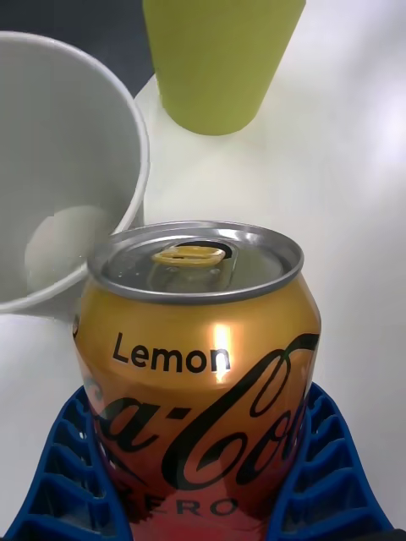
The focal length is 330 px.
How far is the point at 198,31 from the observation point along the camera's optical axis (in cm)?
31.9

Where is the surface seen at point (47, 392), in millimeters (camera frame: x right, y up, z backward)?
(-181, -142, -389)

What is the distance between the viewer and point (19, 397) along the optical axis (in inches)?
15.19

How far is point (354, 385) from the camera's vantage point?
41.2 centimetres

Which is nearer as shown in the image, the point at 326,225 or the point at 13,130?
the point at 13,130

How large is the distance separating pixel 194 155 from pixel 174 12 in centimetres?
19.6

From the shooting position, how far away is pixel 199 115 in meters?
0.45

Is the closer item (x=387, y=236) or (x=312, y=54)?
(x=387, y=236)

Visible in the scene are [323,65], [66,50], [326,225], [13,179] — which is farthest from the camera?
[323,65]

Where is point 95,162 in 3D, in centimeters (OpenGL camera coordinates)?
(-11.1, 11.4, -34.5)

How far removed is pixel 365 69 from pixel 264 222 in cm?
34.6

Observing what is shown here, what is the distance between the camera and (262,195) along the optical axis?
47.9 cm

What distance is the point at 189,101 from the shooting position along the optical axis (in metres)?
0.43

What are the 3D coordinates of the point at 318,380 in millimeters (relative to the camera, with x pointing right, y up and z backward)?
(145, -135, -410)

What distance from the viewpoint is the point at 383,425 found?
40.2 cm

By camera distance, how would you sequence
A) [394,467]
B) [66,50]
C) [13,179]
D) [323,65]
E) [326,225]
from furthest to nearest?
[323,65]
[326,225]
[394,467]
[13,179]
[66,50]

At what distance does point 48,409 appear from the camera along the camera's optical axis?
38.3 cm

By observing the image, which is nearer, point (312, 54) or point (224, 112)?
point (224, 112)

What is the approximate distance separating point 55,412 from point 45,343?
81mm

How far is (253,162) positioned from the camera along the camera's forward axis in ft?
1.62

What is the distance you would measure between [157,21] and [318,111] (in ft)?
0.99

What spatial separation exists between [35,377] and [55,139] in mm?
271

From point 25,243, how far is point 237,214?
0.924 ft
